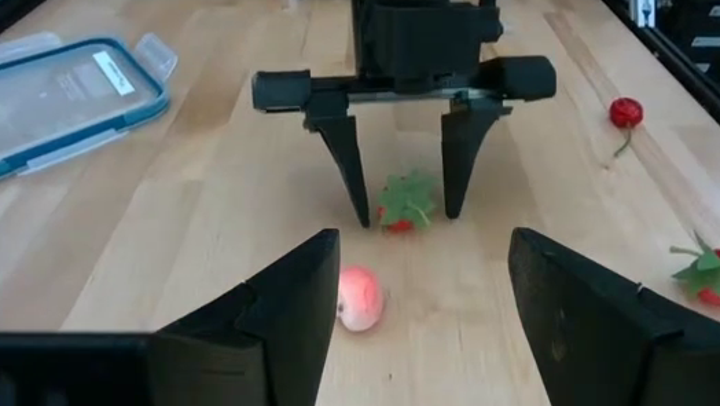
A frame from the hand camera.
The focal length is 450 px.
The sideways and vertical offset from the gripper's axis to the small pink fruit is 2.1 centimetres left and 8.0 centimetres down.
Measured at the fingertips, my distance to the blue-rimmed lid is 40.9 centimetres.
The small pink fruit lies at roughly 22.8 centimetres from the camera.
